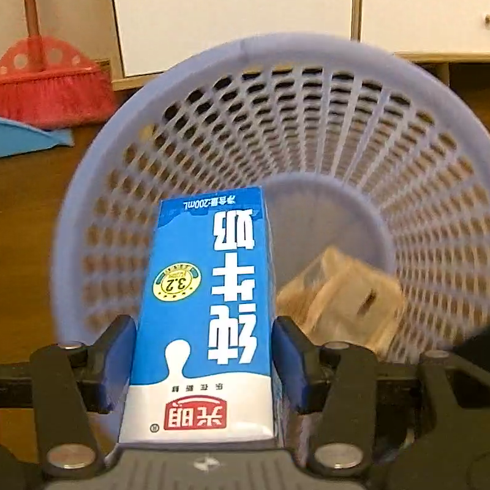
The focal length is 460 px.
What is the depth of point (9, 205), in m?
0.613
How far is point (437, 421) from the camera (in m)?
0.061
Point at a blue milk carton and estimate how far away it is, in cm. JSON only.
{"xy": [202, 380], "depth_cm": 11.0}
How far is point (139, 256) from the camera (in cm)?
26.5
